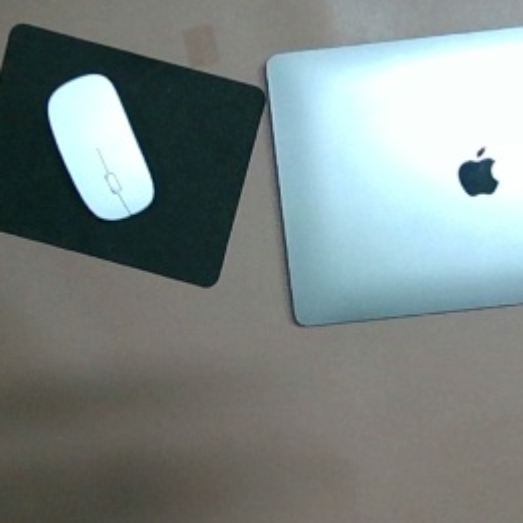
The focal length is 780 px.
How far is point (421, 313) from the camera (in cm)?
61.1
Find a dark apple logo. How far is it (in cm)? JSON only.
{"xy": [475, 173], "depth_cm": 59.9}
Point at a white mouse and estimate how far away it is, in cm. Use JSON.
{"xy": [93, 129], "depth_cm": 58.7}
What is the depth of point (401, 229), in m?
0.604
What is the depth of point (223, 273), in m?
0.616
